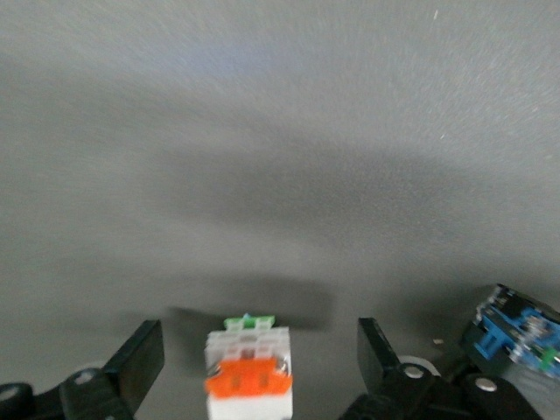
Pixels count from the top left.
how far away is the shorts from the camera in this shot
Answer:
I can't tell, because I don't see any shorts.
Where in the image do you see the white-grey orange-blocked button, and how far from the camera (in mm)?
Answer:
(248,376), 141 millimetres
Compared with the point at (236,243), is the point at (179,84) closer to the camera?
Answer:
Yes.
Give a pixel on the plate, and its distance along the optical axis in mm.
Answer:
The camera can't see the plate from here.
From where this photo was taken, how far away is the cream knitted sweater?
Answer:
I can't find the cream knitted sweater in this picture.
